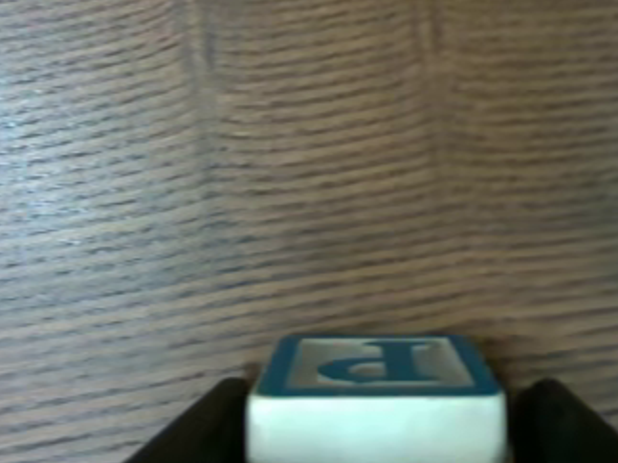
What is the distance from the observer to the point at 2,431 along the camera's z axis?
4.28 inches

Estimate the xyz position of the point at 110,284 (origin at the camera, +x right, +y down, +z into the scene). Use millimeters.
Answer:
(-31, 8, 105)

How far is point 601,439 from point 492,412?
0.043ft

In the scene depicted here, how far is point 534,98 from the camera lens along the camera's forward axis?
0.314 feet

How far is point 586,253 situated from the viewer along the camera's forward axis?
0.097 m

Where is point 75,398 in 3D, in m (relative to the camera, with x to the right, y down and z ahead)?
(-0.037, 0.027, 0.107)

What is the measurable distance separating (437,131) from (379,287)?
0.027 meters

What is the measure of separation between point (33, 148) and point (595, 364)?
0.319ft

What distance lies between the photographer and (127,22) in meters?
0.101

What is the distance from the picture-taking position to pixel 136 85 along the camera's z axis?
0.334ft

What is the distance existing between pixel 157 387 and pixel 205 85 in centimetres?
4.9

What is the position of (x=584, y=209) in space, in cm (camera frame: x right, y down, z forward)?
(4.5, -0.3, 9.7)

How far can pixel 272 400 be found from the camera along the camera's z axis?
0.245 feet

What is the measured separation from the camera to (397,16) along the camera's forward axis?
9.7 centimetres

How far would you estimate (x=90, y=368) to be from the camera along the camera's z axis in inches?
4.19

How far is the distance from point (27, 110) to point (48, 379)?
4.3 cm

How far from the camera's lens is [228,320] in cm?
10.4

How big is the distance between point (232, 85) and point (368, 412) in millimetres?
55
